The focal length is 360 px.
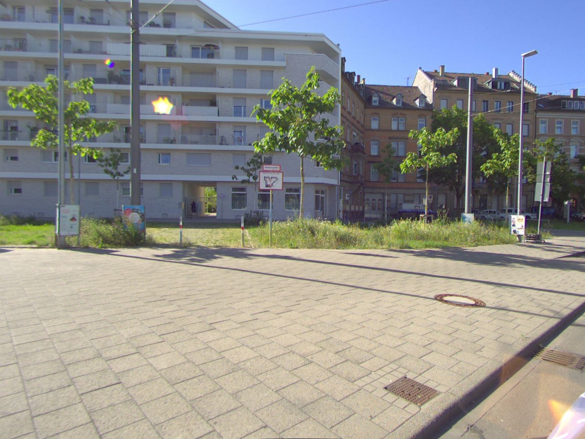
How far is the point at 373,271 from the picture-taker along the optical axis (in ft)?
25.7

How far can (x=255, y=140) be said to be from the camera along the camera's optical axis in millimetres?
14084

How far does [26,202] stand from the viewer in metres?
37.0

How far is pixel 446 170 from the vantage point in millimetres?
34501

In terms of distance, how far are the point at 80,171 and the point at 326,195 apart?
25382 millimetres

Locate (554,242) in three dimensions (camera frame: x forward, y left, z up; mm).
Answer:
(16224, -11920, -1014)

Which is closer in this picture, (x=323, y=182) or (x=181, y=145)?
(x=181, y=145)

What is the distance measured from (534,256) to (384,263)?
592 cm

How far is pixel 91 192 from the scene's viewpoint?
37.3 metres

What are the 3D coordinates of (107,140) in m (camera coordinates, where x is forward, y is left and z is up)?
(36.01, 18.12, 7.47)

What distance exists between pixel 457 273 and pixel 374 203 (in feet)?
151

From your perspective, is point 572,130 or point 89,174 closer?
point 89,174

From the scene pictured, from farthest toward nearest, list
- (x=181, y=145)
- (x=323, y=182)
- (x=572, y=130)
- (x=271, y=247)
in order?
1. (x=572, y=130)
2. (x=323, y=182)
3. (x=181, y=145)
4. (x=271, y=247)

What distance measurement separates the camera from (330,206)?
4107cm

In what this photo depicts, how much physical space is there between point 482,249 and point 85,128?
48.3 ft

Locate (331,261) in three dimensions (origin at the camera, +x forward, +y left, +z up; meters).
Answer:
(9.01, -0.97, -0.99)

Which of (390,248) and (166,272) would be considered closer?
(166,272)

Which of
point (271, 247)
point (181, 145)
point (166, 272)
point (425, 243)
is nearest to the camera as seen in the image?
point (166, 272)

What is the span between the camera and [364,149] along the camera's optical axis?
46.8m

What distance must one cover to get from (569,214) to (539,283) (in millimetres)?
44513

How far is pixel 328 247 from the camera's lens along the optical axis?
1173 centimetres

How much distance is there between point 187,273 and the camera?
716 cm

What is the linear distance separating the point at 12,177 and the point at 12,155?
2.10 m
